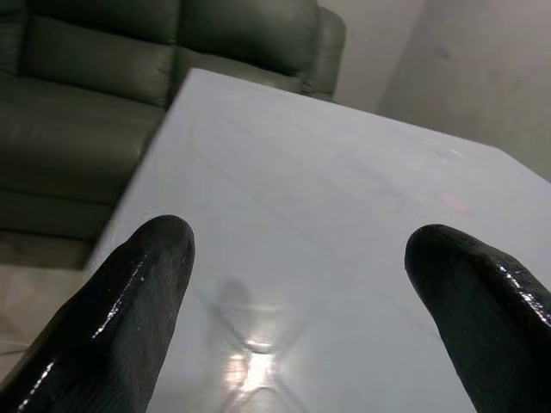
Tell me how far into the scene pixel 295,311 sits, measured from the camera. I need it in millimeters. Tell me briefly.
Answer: The depth of pixel 295,311 is 209 mm.
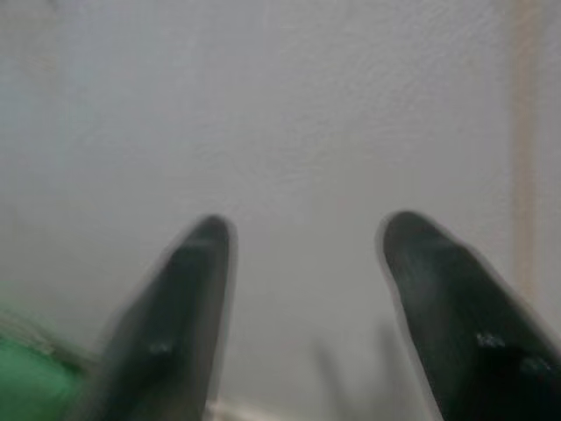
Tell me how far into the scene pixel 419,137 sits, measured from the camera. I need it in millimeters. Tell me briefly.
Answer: The depth of pixel 419,137 is 153 mm.
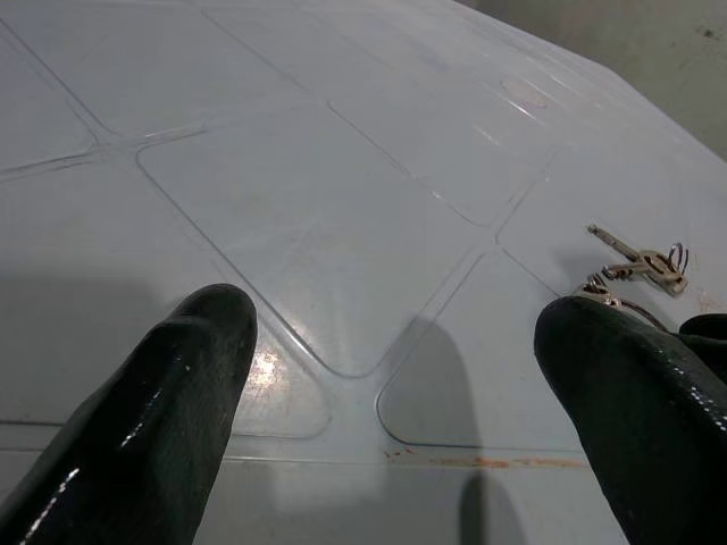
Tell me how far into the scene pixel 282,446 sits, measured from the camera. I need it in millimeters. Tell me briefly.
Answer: The depth of pixel 282,446 is 96 mm.
